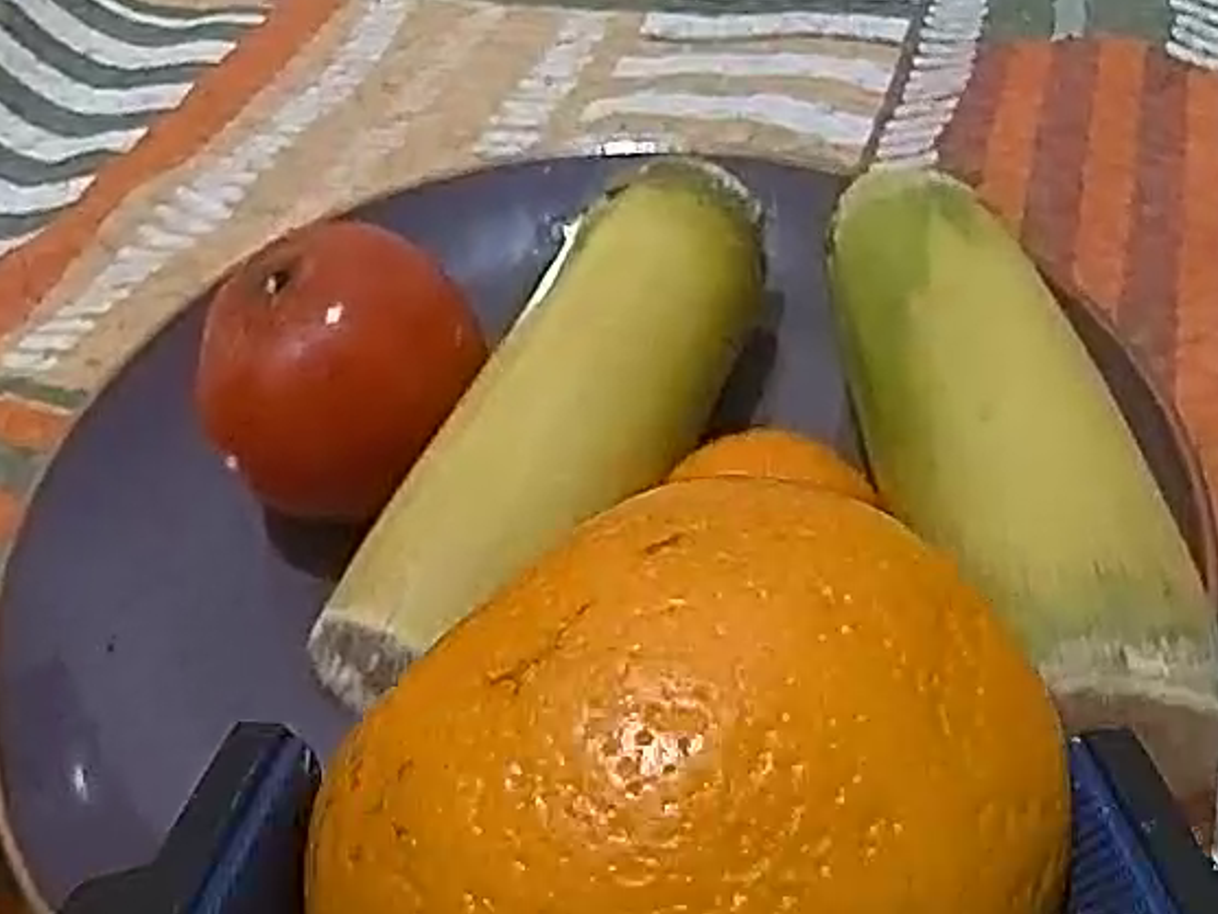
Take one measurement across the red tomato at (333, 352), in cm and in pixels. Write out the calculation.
Actual span ≈ 4.6 cm
Edges: (241, 475), (414, 245)
Span in pixels = sqrt((414 - 241)^2 + (475 - 245)^2) = 288 px
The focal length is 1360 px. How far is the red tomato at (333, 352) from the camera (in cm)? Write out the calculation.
Depth = focal length * actual span / span in pixels = 1360 * 4.6 / 288 = 21.7 cm
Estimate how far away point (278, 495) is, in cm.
21.2
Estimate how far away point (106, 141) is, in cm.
34.9
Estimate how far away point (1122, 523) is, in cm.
16.4
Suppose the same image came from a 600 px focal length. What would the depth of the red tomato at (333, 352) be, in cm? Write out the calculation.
Depth = focal length * actual span / span in pixels = 600 * 4.6 / 288 = 9.6 cm
